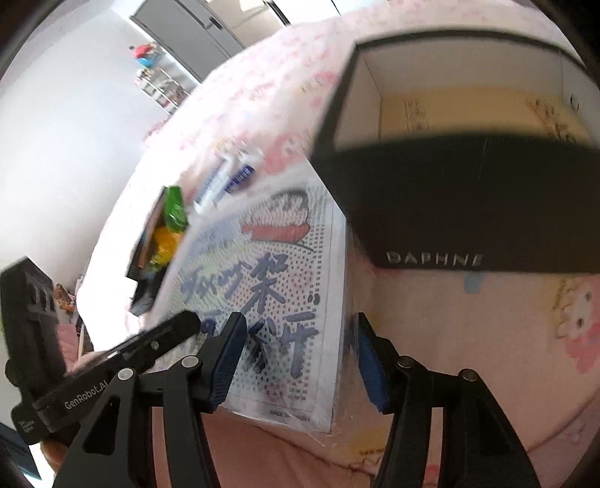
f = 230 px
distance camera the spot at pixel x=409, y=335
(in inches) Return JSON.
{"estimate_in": 6}
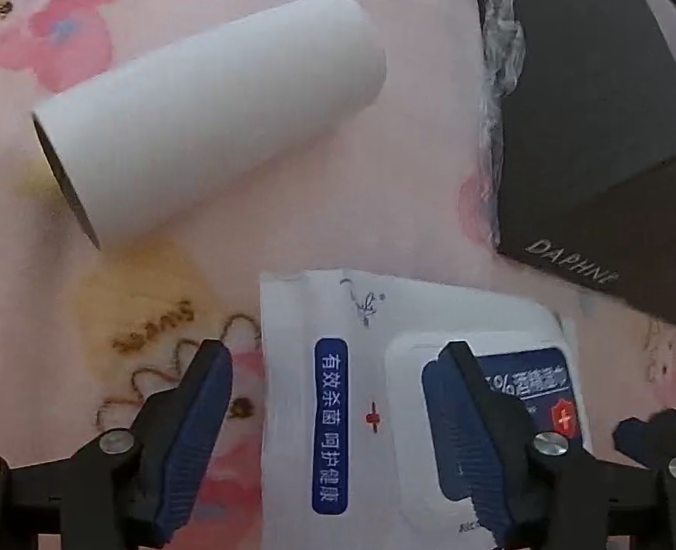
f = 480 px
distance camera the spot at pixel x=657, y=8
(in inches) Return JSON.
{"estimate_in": 11}
